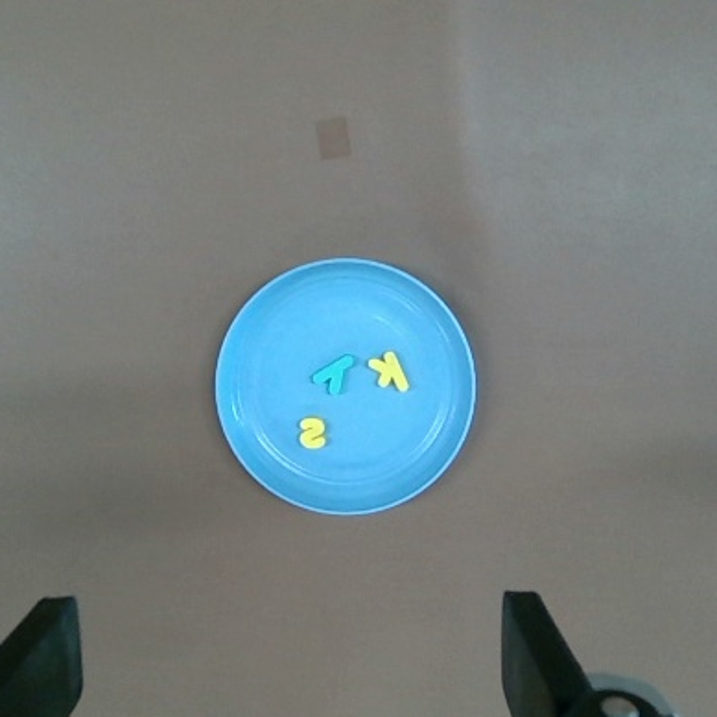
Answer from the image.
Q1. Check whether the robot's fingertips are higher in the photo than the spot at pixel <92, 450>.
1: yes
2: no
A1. 2: no

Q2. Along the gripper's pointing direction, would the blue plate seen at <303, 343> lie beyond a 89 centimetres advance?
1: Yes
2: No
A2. 2: No

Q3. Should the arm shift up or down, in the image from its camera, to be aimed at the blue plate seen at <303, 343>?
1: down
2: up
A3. 2: up

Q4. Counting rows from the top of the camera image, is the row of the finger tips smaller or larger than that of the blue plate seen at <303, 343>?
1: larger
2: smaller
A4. 1: larger

